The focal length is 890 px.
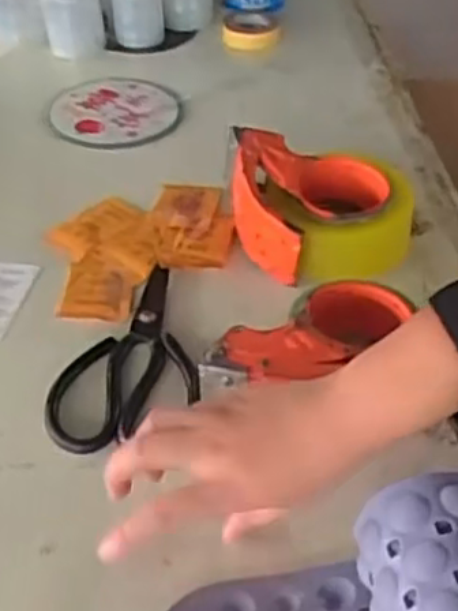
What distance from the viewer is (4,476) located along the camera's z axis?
60.5 cm

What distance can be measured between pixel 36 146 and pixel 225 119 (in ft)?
0.664

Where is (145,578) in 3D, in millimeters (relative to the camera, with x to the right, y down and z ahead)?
(-49, 163, 536)

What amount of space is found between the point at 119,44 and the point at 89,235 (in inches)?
15.57

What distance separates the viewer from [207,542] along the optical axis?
54.3 centimetres

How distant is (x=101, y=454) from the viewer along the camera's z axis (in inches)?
23.81

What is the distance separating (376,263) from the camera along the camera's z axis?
2.435 feet

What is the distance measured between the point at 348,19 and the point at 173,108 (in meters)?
0.295

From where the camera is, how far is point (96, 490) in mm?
585

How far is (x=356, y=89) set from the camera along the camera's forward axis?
102.4 cm

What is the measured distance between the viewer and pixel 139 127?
3.102 feet

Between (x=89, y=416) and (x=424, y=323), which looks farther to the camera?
(x=89, y=416)

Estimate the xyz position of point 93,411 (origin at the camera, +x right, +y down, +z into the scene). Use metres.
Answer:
(-0.094, 0.074, 0.633)

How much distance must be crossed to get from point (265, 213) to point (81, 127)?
12.01 inches

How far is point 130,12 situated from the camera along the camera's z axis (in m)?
1.086

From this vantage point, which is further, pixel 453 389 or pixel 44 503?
pixel 44 503

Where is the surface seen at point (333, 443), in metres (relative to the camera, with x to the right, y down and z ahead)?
(0.057, 0.075, 0.480)

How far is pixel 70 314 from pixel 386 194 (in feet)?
0.929

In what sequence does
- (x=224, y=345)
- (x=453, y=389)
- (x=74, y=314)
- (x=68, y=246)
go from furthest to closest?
1. (x=68, y=246)
2. (x=74, y=314)
3. (x=224, y=345)
4. (x=453, y=389)

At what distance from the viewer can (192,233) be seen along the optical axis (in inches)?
30.48

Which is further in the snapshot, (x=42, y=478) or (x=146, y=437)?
(x=42, y=478)

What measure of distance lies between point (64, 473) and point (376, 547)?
229 millimetres

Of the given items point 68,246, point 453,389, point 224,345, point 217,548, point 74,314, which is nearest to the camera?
point 453,389
